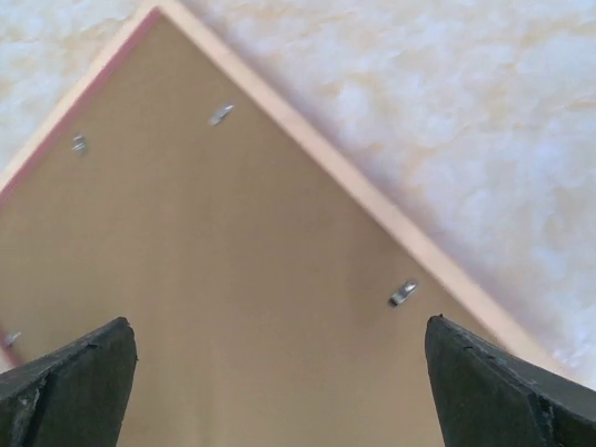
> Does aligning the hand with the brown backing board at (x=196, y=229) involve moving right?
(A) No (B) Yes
A
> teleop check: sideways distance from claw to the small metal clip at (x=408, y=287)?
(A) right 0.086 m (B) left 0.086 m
A
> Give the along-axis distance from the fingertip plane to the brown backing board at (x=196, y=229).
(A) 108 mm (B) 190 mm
B
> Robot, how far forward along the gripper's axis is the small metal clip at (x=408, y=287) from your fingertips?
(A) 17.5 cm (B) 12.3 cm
B
